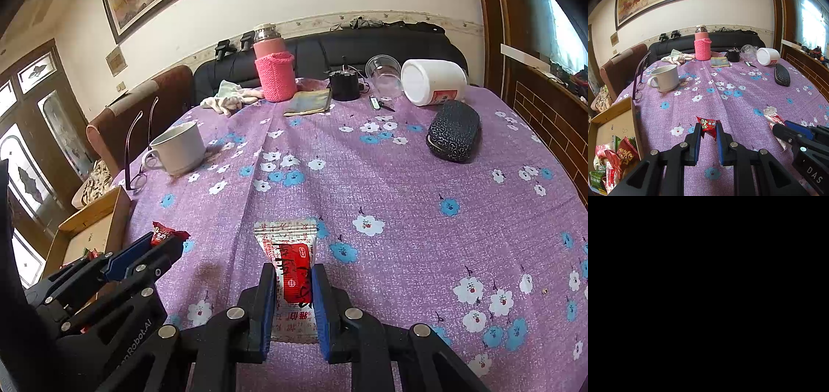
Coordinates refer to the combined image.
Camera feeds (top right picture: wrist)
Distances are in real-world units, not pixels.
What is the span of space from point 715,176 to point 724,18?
1.744m

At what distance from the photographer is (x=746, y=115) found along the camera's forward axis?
0.624ft

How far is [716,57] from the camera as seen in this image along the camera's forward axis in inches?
18.36

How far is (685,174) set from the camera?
0.113m

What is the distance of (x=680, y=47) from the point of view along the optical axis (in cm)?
123.3

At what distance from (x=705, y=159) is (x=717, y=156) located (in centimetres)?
1.9

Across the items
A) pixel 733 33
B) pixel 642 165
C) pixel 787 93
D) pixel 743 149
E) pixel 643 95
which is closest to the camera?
pixel 642 165

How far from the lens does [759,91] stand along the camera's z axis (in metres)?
0.250

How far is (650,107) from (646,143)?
0.348 feet

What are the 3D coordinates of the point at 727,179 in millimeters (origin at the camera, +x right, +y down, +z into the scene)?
(28, 118, 104)

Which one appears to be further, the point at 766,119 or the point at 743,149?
the point at 766,119

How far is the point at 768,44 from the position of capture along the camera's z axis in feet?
4.383

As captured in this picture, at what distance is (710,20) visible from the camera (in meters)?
1.183

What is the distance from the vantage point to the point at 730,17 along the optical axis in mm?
1133

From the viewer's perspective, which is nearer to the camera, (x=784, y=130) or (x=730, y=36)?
(x=784, y=130)

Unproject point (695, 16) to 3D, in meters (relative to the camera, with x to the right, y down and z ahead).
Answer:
(-0.212, -1.286, 1.143)

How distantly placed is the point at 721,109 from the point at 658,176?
0.178 metres
